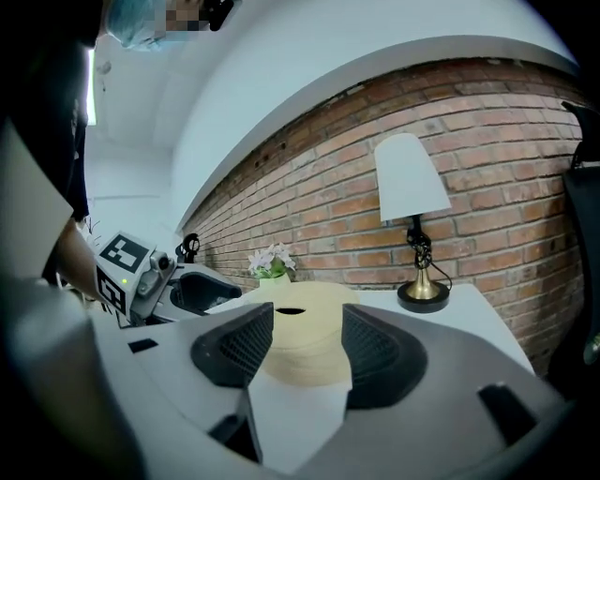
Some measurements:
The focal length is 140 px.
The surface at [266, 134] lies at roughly 546 mm from the camera.
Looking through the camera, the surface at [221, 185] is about 969 mm away.
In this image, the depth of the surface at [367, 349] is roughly 78 mm.
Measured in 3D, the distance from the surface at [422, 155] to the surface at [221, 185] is 1171 mm.
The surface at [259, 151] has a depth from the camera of 678 mm.
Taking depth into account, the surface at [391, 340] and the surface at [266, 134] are 742 mm apart.
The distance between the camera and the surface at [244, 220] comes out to 821 mm.
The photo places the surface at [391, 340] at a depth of 60 mm.
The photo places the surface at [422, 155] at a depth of 208 mm.
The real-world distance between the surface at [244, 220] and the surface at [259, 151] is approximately 408 mm.
